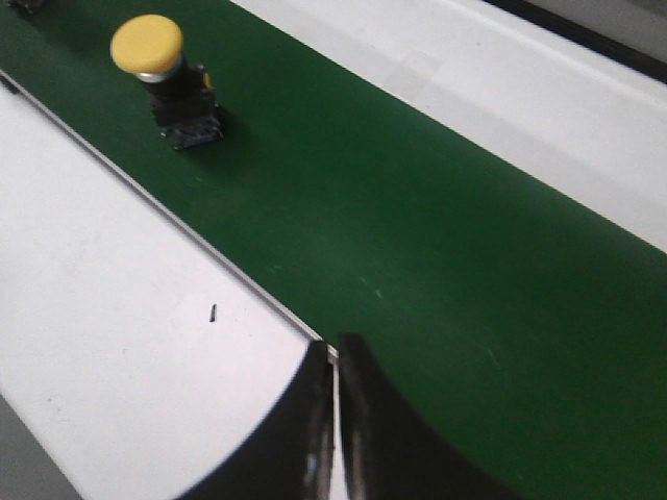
**Question:** Need the farther of the point at (207, 128) and the point at (212, 257) from the camera.
a) the point at (212, 257)
b) the point at (207, 128)
**Answer:** a) the point at (212, 257)

**Question:** In this picture, how far from the camera is the point at (579, 98)?
a) 15.5 in
b) 8.1 in
**Answer:** a) 15.5 in

**Question:** Give the depth of the point at (30, 49) relative to the camera.
a) 15.4 in
b) 9.5 in
**Answer:** a) 15.4 in

**Question:** How much distance lies between the point at (645, 135) and the point at (438, 255), point to point?
a) 2.2 in
b) 4.2 in
c) 8.2 in
d) 1.1 in
**Answer:** c) 8.2 in

**Question:** What's the depth of the point at (438, 255) in this frame?
a) 6.1 in
b) 3.3 in
c) 1.8 in
d) 11.0 in
**Answer:** d) 11.0 in

**Question:** What's the range from the camera to the point at (645, 135)?
a) 14.7 in
b) 8.7 in
c) 5.2 in
d) 3.1 in
**Answer:** a) 14.7 in

**Question:** What depth would a depth sensor at the camera report for the point at (230, 38)?
a) 14.5 in
b) 27.2 in
**Answer:** a) 14.5 in

